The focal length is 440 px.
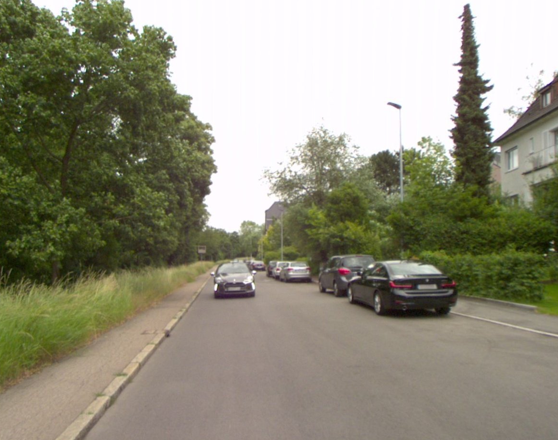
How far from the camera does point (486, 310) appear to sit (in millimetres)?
12175

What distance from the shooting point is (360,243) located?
1015 inches

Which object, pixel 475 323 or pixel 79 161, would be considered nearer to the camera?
pixel 475 323

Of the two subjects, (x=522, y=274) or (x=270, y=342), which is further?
(x=522, y=274)

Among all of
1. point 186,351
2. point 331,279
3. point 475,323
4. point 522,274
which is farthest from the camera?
point 331,279

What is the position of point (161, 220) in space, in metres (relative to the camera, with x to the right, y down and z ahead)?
(-3.97, 0.03, 14.24)

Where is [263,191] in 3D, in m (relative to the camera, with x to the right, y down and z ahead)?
(-1.59, -2.50, 39.98)

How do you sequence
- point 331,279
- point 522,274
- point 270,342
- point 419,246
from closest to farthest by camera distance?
point 270,342 → point 522,274 → point 331,279 → point 419,246

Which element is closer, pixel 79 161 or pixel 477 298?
pixel 477 298

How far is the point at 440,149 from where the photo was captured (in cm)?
1937

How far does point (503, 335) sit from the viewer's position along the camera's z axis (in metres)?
9.04

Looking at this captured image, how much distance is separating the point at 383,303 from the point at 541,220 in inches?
445

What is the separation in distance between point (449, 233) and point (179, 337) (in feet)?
41.4

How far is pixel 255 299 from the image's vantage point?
17228 mm

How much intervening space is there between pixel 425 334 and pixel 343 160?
33674mm

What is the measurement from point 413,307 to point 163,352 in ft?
19.8

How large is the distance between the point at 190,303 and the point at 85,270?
1919 centimetres

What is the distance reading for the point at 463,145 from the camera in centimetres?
2918

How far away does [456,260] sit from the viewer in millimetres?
15246

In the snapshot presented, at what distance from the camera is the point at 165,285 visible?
19780 millimetres

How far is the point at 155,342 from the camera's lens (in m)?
8.17

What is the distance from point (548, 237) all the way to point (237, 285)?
1221 centimetres

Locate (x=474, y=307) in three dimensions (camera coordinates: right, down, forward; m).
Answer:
(5.48, 2.54, 12.88)
